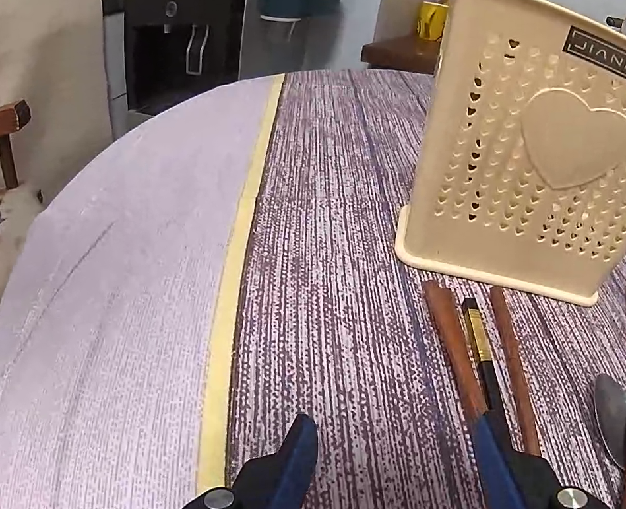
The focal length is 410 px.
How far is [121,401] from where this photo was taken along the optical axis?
0.493ft

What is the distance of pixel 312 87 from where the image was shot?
452 millimetres

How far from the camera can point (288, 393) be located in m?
0.158

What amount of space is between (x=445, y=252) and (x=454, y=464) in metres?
0.115

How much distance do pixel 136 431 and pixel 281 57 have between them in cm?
80.9

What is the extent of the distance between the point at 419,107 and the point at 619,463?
402 mm

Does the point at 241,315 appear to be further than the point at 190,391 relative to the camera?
Yes

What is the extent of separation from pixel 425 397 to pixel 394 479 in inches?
1.57

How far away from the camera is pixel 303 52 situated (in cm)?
86.7

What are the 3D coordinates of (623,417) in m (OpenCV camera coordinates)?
(0.146, 0.074, 0.139)

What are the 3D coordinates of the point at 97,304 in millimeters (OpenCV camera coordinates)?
(-114, 21, 190)

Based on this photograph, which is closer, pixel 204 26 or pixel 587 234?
pixel 587 234

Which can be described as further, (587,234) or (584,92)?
(587,234)

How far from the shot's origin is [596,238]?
0.579ft

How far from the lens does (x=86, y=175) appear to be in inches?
11.42

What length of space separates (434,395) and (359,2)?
85.1 centimetres

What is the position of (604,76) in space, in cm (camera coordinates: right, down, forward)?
(11.4, -8.2, 12.5)

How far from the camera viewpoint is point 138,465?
0.425 ft

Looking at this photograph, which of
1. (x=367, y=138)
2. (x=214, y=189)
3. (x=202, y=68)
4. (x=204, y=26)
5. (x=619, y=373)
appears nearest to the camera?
(x=619, y=373)

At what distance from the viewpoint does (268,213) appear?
0.252 metres

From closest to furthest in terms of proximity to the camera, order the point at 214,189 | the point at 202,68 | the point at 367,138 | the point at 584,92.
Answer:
1. the point at 584,92
2. the point at 214,189
3. the point at 367,138
4. the point at 202,68

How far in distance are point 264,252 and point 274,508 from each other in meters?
0.162

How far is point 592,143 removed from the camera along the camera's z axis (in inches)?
5.71
